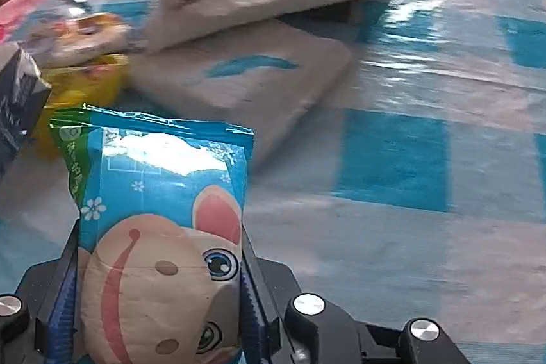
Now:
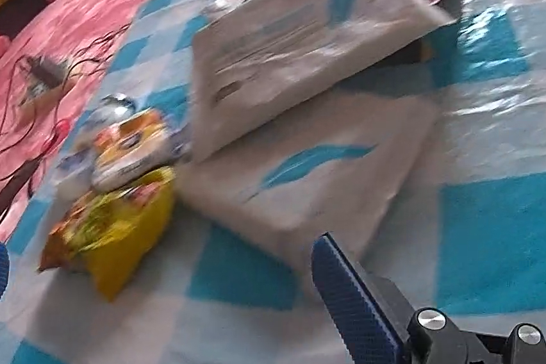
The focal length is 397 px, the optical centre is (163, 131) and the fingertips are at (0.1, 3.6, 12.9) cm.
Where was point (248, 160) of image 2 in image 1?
[193, 57]
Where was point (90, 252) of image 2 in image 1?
[42, 113]
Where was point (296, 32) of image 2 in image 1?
out of view
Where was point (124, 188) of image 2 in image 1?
[80, 65]
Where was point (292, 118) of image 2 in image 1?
[236, 34]
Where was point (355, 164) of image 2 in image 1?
[283, 73]
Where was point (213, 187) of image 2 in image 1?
[159, 73]
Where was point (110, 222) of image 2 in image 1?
[65, 89]
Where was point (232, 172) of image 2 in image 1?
[178, 64]
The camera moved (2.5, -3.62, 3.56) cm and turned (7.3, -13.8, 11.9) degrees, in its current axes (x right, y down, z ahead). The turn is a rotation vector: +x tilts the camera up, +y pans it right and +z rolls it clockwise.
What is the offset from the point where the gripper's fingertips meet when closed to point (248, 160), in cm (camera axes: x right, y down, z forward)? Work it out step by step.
Same point in image 1: (193, 57)
Lens distortion: small
Without the rotation = (193, 57) rotated by (-7.3, 13.8, -11.9) degrees = (280, 91)
Shift in y = 91 - 160 = -69 px
Pixels from centre = 91 - 131 = -40 px
Depth = (focal length * move down - pixels from centre * move ahead) / shift = (397 * (-3.62) - (-40) * 3.56) / (-69) = (-1437.14 - (-142.4)) / (-69) = -1294.74 / (-69) = 18.8 cm
Right of the camera = (x - centre x) * depth / focal length = (248 - 163) * 18.8 / 397 = 4.0 cm
Down from the camera = (y - centre y) * depth / focal length = (160 - 131) * 18.8 / 397 = 1.4 cm
Offset = (right, down, depth) - fingertips = (4.0, 1.4, 18.8) - (0.1, 3.6, 12.9) = (3.9, -2.2, 5.9) cm
Would the fingertips close on that exact spot? no
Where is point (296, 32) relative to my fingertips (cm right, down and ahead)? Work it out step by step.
Same point in image 1: out of view, so can't triangulate
Estimated depth: about 18.7 cm
Right of the camera: about 6.7 cm
Down from the camera: about -5.0 cm
Offset = (right, down, depth) - fingertips = (6.7, -5.0, 18.7) - (0.1, 3.6, 12.9) = (6.6, -8.6, 5.8) cm
Would the fingertips close on that exact spot? no
